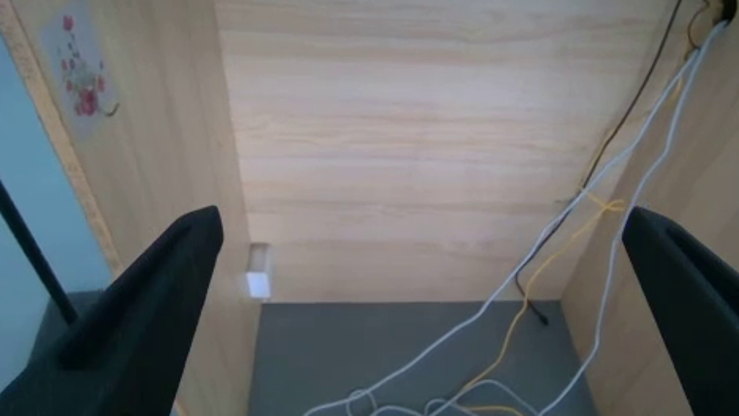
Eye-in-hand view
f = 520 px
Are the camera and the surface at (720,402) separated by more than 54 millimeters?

yes

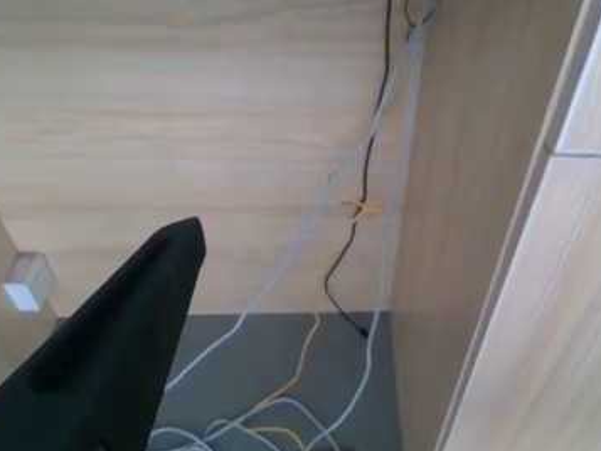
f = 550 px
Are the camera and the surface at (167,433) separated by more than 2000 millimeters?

no

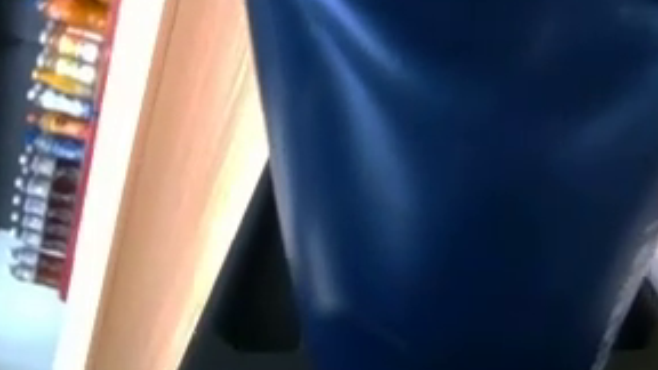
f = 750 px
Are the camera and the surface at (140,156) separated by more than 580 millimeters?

no

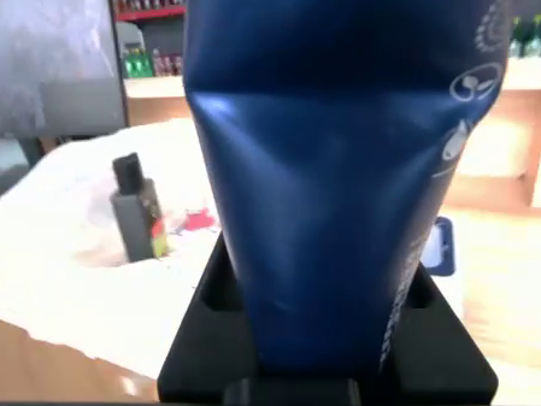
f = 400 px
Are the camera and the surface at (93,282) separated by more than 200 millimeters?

yes

